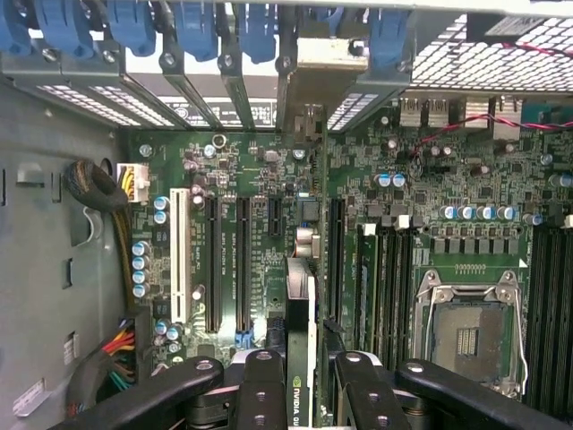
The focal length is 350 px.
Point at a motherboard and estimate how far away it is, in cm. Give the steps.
Position in the image: (423, 242)
Opposite edges: (133, 221), (531, 259)
Size in pixels = √((531 − 133)² + (259 − 221)²) = 400 px
Physical size ≈ 27.4 cm
Depth = focal length × physical size / size in pixels = 350 × 27.4 / 400 = 24.0 cm
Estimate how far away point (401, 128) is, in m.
0.233
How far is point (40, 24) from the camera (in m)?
0.106
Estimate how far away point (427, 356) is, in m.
0.245
